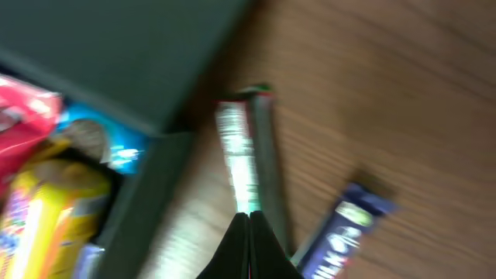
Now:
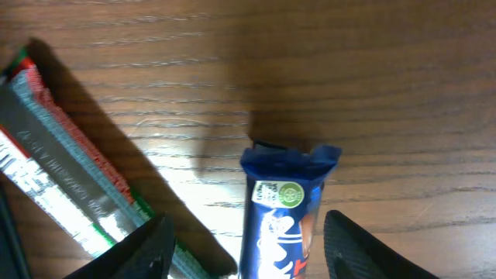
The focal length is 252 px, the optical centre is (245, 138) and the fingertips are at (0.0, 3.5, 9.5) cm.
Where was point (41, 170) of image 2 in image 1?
[250, 146]
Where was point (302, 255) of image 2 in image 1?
[353, 256]
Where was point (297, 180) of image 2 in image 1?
[369, 212]
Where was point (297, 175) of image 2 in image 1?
[369, 209]
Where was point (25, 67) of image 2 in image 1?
[264, 95]
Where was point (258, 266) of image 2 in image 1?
[322, 249]
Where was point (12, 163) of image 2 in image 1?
[234, 135]
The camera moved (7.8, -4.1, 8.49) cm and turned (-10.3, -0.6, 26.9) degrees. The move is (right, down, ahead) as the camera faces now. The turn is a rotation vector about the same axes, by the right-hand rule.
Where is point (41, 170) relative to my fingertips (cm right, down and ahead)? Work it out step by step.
Match in image 1: (250, 146)
Lens distortion: small
With the camera's turn undone = (250, 146) rotated by (10.3, 0.6, -26.9) degrees = (245, 98)
Disparity in x = 245 − 41 = 204 px
Pixels from centre = 245 − 245 = 0 px
Depth = (focal length × move right − pixels from centre × move ahead) / disparity = (252 × 7.8 − 0 × 8.49) / 204 = (1965.6 − 0) / 204 = 1965.6 / 204 = 9.6 cm
Right of the camera = (x − centre x) × depth / focal length = (41 − 245) × 9.6 / 252 = -7.8 cm
Down from the camera = (y − centre y) × depth / focal length = (170 − 138) × 9.6 / 252 = 1.2 cm
Offset = (right, down, depth) − fingertips = (-7.8, 1.2, 9.6) − (0.0, 3.5, 9.5) = (-7.8, -2.3, 0.1) cm
If I closed now, would that point be between the fingertips? no
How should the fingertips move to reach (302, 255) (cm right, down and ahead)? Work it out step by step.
Match in image 1: (353, 256)
Lens distortion: small
With the camera's turn undone = (353, 256) rotated by (10.3, 0.6, -26.9) degrees = (381, 148)
Disparity in y = 148 − 255 = -107 px
Pixels from centre = 148 − 138 = 10 px
Depth = (focal length × move down − pixels from centre × move ahead) / disparity = (252 × (-4.1) − 10 × 8.49) / (-107) = (-1033.2 − 84.9) / (-107) = -1118.1 / (-107) = 10.4 cm
Right of the camera = (x − centre x) × depth / focal length = (302 − 245) × 10.4 / 252 = 2.4 cm
Down from the camera = (y − centre y) × depth / focal length = (255 − 138) × 10.4 / 252 = 4.8 cm
Offset = (right, down, depth) − fingertips = (2.4, 4.8, 10.4) − (0.0, 3.5, 9.5) = (2.4, 1.3, 0.9) cm
If I closed now, would that point be between the fingertips? maybe
